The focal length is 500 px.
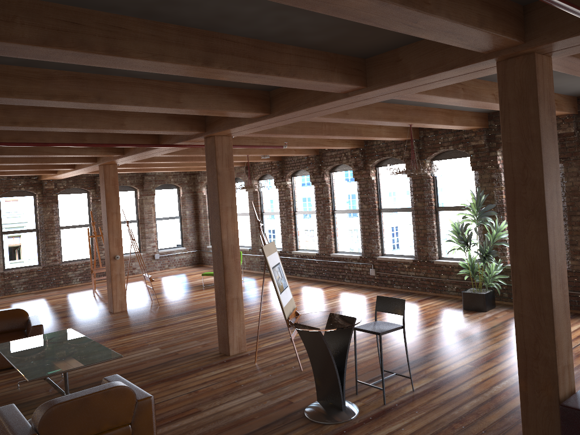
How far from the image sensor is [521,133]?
3703 mm

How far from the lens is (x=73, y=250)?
14689 mm

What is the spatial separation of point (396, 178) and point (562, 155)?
2.82 m

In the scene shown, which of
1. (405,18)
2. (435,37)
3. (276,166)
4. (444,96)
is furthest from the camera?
(276,166)

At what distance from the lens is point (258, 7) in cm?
321

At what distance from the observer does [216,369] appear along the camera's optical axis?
650 centimetres

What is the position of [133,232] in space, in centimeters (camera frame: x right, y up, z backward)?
(-493, -121, -1586)

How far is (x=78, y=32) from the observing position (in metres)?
3.00

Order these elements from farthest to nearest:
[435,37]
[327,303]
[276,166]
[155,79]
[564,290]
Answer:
[276,166], [327,303], [155,79], [564,290], [435,37]

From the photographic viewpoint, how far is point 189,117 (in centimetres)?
675

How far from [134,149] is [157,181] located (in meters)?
7.61

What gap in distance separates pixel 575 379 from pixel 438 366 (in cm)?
144

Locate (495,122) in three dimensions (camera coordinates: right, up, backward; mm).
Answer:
(3605, 1255, -8785)

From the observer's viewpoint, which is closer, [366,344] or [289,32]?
[289,32]

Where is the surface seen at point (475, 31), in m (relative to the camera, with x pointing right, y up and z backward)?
(1.17, 1.02, -3.15)

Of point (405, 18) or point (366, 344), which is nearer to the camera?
point (405, 18)

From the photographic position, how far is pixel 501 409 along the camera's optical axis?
15.7ft

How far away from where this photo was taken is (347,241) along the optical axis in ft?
39.3

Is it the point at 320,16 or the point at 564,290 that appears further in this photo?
the point at 564,290

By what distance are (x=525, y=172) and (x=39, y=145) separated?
18.2 ft

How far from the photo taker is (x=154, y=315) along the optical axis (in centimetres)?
988

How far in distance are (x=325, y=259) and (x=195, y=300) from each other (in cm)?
331

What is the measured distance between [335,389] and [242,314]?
253cm
